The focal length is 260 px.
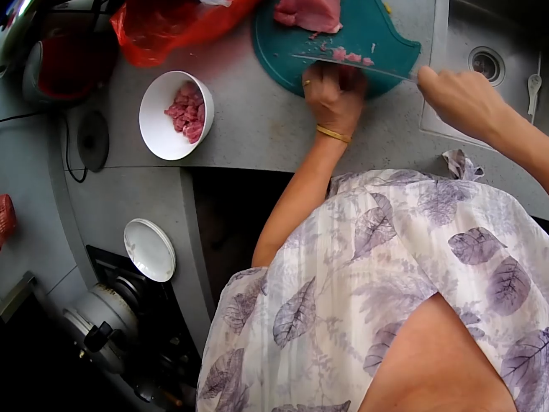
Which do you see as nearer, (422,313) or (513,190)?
(422,313)

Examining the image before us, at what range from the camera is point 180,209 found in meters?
0.56

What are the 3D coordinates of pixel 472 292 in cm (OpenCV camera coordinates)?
(13.1, 5.6, 12.8)

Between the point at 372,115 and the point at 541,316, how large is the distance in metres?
0.36

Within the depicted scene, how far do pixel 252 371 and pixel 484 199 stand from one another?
0.24 m

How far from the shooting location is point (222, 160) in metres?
0.49

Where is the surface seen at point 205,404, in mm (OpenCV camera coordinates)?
(-64, 148, 154)

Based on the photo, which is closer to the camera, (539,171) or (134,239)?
(539,171)

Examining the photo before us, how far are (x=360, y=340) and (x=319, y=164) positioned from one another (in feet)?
0.86

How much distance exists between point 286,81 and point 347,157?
166 millimetres

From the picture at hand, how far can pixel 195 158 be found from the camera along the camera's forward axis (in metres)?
0.50

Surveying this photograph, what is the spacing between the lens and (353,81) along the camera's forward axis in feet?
1.08

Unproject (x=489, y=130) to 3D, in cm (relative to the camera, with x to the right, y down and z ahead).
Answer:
(21.4, -9.0, 19.2)

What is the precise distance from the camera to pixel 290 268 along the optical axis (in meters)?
0.21

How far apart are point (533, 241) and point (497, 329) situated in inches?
3.57

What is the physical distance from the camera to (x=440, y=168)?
1.227ft

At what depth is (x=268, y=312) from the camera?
186mm

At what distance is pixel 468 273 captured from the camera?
0.14 metres

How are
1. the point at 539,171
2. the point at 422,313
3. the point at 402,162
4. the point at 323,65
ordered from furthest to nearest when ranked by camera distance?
the point at 402,162, the point at 323,65, the point at 539,171, the point at 422,313

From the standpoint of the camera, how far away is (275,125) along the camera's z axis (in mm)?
433

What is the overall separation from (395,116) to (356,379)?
0.38 m

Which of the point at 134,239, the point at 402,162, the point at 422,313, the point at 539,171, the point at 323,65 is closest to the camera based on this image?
the point at 422,313
